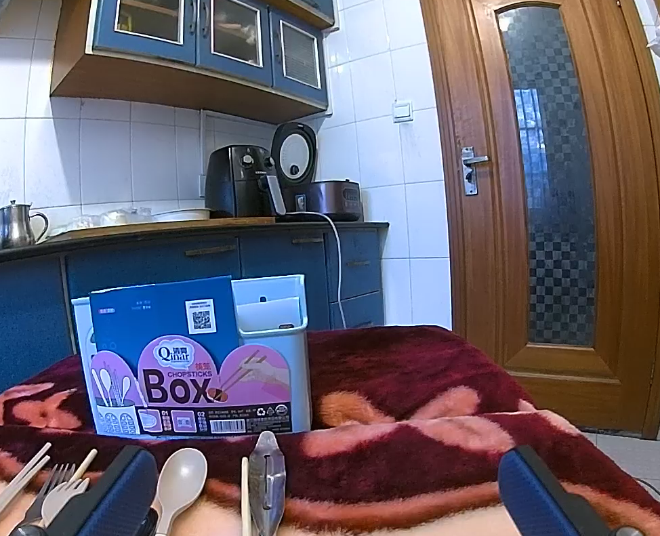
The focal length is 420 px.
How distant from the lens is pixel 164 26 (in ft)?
3.460

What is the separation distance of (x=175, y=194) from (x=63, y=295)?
0.866m

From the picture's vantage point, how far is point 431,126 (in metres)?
1.529

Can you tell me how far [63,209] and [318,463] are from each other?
1.233m

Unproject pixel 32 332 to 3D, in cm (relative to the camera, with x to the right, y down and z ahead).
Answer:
(-53.7, 9.5, 60.3)

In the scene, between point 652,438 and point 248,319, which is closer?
point 248,319

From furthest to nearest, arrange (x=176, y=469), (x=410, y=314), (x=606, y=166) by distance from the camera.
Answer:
1. (x=410, y=314)
2. (x=606, y=166)
3. (x=176, y=469)

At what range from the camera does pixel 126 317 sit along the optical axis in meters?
0.280

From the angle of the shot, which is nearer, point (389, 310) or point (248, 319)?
point (248, 319)

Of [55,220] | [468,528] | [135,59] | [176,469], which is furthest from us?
[55,220]

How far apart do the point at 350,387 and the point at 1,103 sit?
1.308m

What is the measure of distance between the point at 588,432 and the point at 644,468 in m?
0.300

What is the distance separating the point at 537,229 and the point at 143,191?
1.383m

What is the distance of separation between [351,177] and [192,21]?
917mm

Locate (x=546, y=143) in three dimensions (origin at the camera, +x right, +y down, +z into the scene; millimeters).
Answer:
(755, -462, 1285)

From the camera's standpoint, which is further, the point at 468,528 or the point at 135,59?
the point at 135,59

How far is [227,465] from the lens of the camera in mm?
236

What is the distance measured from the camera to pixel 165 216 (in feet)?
3.856

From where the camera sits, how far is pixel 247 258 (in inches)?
42.31

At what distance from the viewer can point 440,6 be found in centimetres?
141.5

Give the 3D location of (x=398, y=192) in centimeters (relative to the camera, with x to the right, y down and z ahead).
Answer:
(27.2, -30.9, 164.3)

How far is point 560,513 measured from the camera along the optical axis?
0.067 meters

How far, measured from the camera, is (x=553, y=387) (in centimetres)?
131.8
